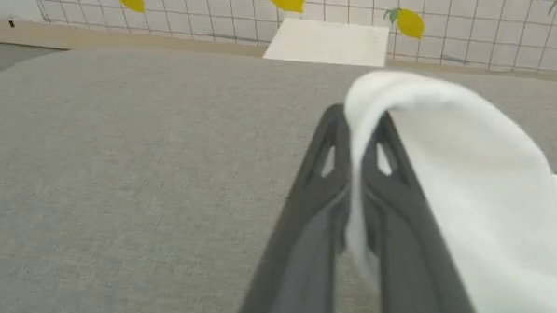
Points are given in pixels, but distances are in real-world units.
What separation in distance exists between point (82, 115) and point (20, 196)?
0.268 ft

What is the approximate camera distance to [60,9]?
1060mm

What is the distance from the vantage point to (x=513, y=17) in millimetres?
792

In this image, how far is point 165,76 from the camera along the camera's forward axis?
1.351 ft

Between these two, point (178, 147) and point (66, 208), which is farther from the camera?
point (178, 147)

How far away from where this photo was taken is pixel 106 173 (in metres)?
0.323

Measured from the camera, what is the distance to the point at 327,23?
2.976 feet

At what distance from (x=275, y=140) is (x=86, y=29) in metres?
0.917

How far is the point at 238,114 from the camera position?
35.8 centimetres

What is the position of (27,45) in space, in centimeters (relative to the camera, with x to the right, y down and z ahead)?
(-61.2, -27.7, 116.5)

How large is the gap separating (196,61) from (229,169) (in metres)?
0.154

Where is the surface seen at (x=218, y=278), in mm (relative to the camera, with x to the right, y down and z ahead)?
(-31, 63, 257)

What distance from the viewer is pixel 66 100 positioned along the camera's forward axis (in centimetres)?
39.6

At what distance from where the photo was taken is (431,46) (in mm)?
883

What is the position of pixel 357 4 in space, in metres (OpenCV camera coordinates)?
(0.154, -0.302, 0.862)

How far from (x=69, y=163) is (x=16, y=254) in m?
0.072

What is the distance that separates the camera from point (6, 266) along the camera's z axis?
27.9 cm

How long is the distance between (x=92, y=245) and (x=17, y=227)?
54 millimetres

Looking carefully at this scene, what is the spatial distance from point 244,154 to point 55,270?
12.6 centimetres
